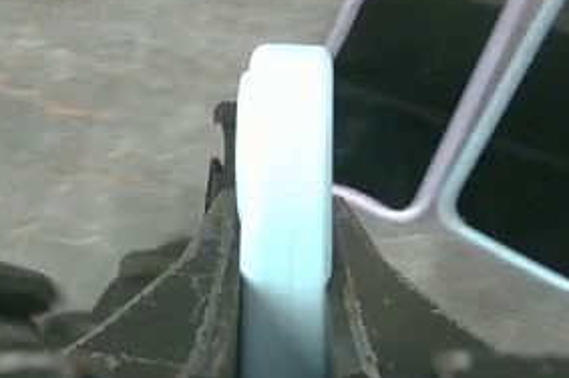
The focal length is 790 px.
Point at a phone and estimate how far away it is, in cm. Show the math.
Position in the image: (425, 25)
Edge pixels: (337, 24), (481, 91)
Apparent span = sqrt((481 - 337)**2 + (91 - 24)**2) = 159 px
Actual span ~ 7.7 cm
Depth = focal length * actual span / apparent span = 790 * 7.7 / 159 = 38.3 cm
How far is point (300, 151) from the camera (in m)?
0.116
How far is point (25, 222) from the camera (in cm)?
40.0
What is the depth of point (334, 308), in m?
0.094
